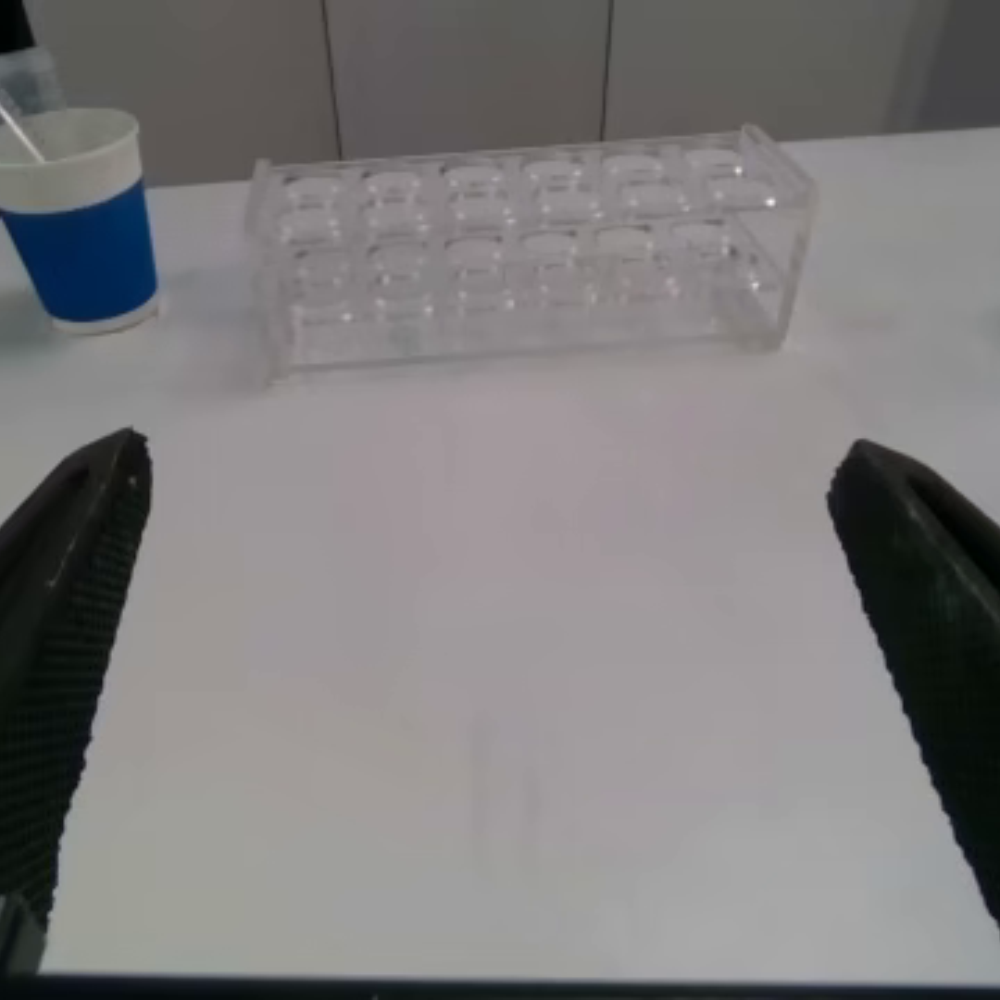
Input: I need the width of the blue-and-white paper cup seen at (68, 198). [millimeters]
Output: 65 mm
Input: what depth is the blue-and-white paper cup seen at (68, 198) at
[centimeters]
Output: 40.5 cm
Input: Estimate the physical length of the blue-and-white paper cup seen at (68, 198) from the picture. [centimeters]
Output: 10.8 cm
